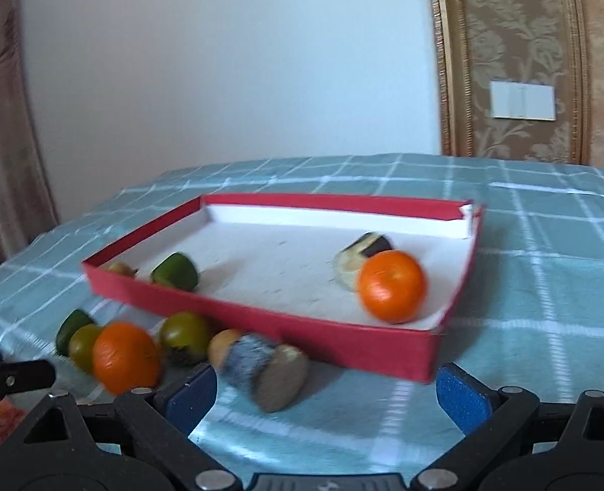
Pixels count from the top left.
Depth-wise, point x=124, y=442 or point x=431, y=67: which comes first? point x=124, y=442
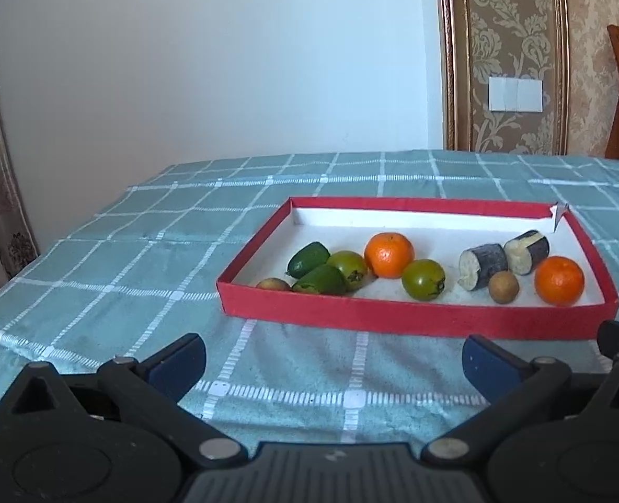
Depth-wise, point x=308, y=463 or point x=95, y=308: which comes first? point x=308, y=463
